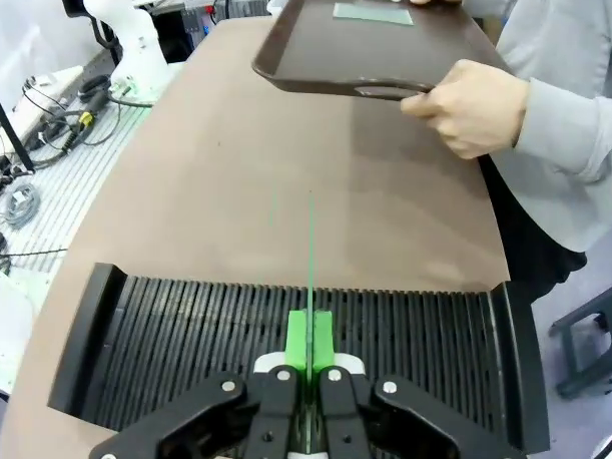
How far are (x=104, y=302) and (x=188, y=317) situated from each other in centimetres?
10.0

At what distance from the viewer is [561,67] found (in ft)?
1.038

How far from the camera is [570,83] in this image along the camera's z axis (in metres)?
0.312

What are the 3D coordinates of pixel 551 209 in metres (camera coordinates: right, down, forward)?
(0.338, -0.028, 0.414)

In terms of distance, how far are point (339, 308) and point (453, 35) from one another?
1.401 feet

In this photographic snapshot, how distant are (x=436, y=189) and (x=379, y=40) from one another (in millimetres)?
219

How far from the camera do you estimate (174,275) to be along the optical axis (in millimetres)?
406

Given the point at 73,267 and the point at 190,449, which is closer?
the point at 190,449

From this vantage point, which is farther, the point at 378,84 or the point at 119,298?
the point at 119,298

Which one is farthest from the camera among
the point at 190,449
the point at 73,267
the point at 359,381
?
the point at 73,267

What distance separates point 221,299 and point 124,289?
0.121 metres

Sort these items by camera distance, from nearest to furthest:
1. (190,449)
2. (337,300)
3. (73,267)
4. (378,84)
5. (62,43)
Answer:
(190,449) → (378,84) → (337,300) → (73,267) → (62,43)

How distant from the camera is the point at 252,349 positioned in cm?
32.7

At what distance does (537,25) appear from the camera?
1.131 feet

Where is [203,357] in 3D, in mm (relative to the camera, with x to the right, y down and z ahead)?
(-99, 123, 323)

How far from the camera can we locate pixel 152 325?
13.58 inches

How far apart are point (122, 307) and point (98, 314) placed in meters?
0.031

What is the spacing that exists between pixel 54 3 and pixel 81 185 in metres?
2.830

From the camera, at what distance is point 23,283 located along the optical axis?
549mm

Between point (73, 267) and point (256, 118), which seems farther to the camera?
point (256, 118)

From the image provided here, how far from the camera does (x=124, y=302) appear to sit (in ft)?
1.189

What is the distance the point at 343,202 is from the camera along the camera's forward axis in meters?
0.461

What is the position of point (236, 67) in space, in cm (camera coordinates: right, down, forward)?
(-15.1, -35.7, 72.7)
